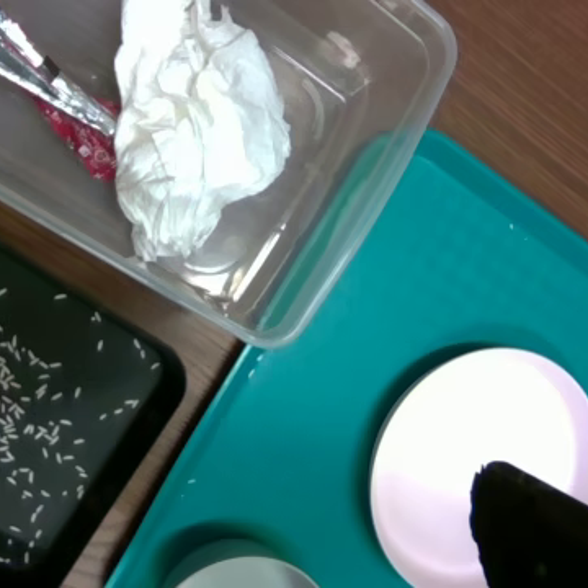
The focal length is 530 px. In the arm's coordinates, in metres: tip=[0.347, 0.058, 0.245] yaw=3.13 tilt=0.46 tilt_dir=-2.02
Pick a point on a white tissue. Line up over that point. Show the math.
White tissue: at (204, 129)
Going straight down, the gripper lands at: (140, 329)
Gap right in the picture ≈ 0.032 m
Gap up in the picture ≈ 0.116 m
Picture right, in the arm's axes = (cos(yaw), sin(yaw)) = (cos(3.13), sin(3.13)) = (-1.000, 0.012)
Picture up, in the arm's axes = (-sin(yaw), cos(yaw)) = (-0.012, -1.000)
Move = gap right × picture right + gap up × picture up = 0.032 × (-1.000, 0.012) + 0.116 × (-0.012, -1.000) = (-0.033, -0.116) m
Target = tip + move = (0.347, 0.058) + (-0.033, -0.116) = (0.314, -0.058) m
Length of the move = √((-0.033)² + (-0.116)²) = 0.121 m
Already lined up (within 0.02 m)? 0.121 ≥ 0.02, so no
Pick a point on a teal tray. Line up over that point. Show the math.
Teal tray: at (472, 276)
Going straight down, the gripper lands at: (140, 329)
Gap right in the picture ≈ 0.239 m
Gap up in the picture ≈ 0.037 m
Picture right, in the arm's axes = (cos(yaw), sin(yaw)) = (cos(3.13), sin(3.13)) = (-1.000, 0.012)
Picture up, in the arm's axes = (-sin(yaw), cos(yaw)) = (-0.012, -1.000)
Move = gap right × picture right + gap up × picture up = 0.239 × (-1.000, 0.012) + 0.037 × (-0.012, -1.000) = (-0.239, -0.034) m
Target = tip + move = (0.347, 0.058) + (-0.239, -0.034) = (0.108, 0.024) m
Length of the move = √((-0.239)² + (-0.034)²) = 0.241 m
Already lined up (within 0.02 m)? 0.241 ≥ 0.02, so no
